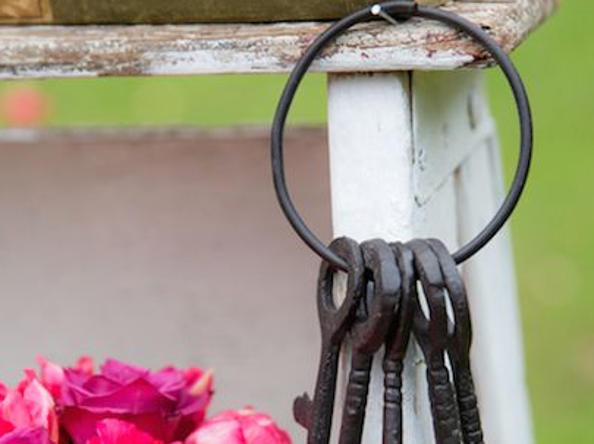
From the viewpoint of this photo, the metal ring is 91.4 centimeters away.
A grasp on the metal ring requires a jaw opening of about 9.8 centimeters.
